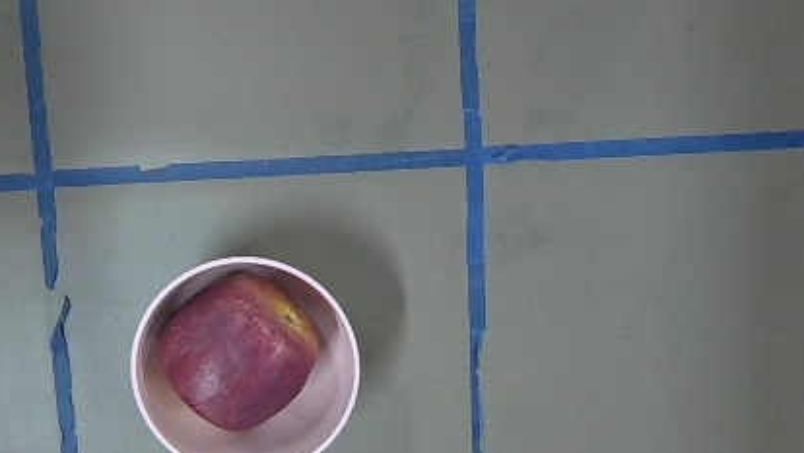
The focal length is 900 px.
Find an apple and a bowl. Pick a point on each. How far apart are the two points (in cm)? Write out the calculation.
Apple: at (239, 348), depth ~ 48.3 cm
Bowl: at (296, 436), depth ~ 51.3 cm
Gap across the image ~ 6.1 cm
Depth gap = 51.3 - 48.3 = 3.0 cm
Straight-line distance = sqrt(gap across the image**2 + depth gap**2) = sqrt(6.1**2 + 3.0**2) = 6.8 cm
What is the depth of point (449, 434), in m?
0.536
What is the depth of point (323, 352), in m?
0.514
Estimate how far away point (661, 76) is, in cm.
50.7
